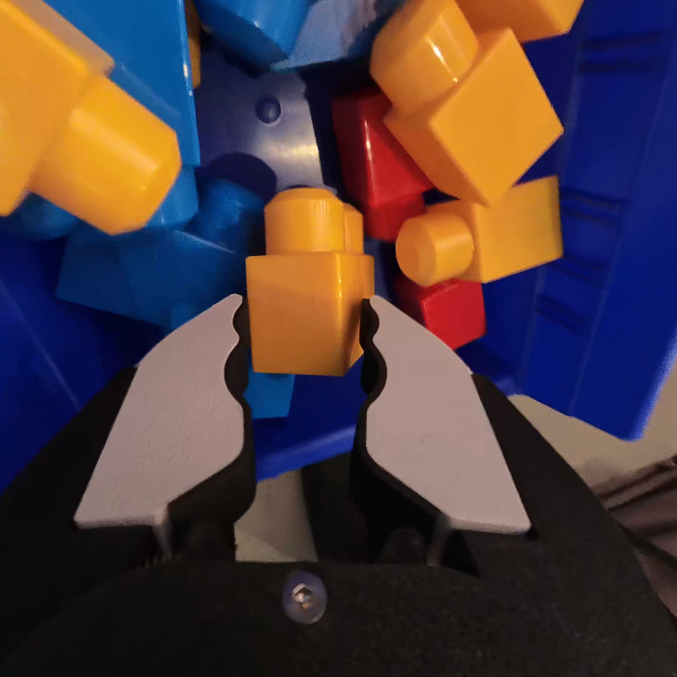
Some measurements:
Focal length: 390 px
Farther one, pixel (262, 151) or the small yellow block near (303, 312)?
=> pixel (262, 151)
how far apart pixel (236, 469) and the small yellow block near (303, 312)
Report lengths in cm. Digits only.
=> 6.1
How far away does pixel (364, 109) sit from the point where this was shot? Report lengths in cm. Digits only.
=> 13.1
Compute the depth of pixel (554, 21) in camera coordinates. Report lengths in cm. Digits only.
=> 11.0
